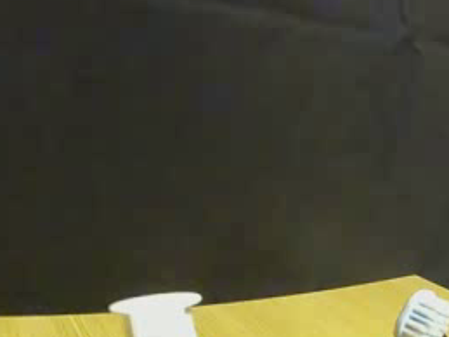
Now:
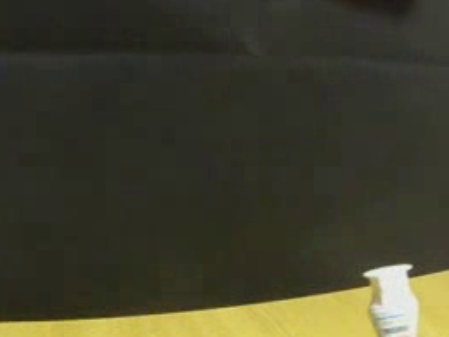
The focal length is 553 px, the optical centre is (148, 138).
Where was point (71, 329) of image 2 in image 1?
out of view
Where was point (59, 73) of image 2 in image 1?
out of view
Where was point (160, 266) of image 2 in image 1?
out of view
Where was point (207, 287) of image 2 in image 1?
out of view
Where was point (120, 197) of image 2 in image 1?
out of view
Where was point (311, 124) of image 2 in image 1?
[139, 81]
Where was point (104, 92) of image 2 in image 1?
out of view
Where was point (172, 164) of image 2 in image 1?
out of view
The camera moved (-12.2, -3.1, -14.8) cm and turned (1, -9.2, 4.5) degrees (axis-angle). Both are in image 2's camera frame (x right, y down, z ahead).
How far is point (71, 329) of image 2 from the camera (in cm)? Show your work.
In image 1: out of view, so can't triangulate
Estimated depth ≈ 59.1 cm
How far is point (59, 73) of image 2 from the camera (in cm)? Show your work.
In image 1: out of view, so can't triangulate
Estimated depth ≈ 54.4 cm
